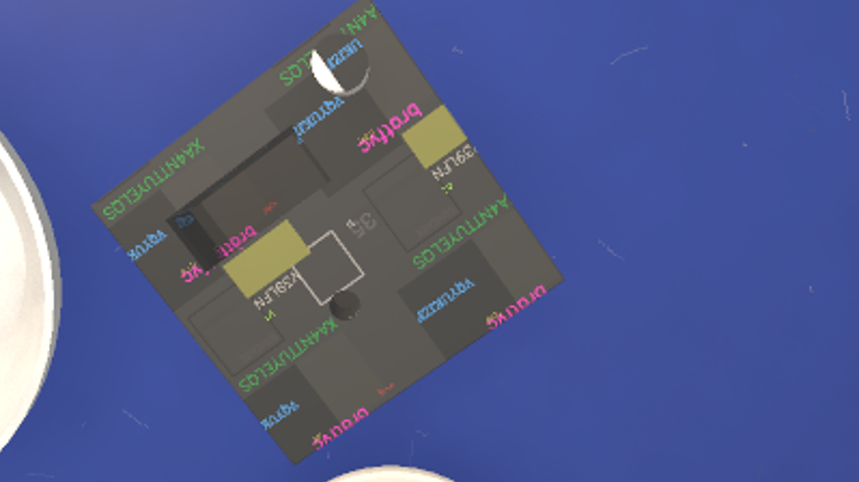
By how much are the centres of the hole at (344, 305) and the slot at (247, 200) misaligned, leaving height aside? Approx. 3.9 centimeters.
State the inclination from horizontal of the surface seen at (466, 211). Approx. 0 deg.
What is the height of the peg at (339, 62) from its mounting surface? Approx. 2.1 centimeters.
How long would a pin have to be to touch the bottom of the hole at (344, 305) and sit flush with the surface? Approx. 1.6 centimeters.
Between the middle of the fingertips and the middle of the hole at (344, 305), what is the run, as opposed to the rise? Approx. 2.4 centimeters.
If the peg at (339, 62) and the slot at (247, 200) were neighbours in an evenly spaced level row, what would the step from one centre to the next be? Approx. 4.3 centimeters.
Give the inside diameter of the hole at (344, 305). Approx. 0.9 centimeters.
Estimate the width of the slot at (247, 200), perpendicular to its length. Approx. 1.8 centimeters.
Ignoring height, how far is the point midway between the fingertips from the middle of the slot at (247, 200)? Approx. 5.9 centimeters.
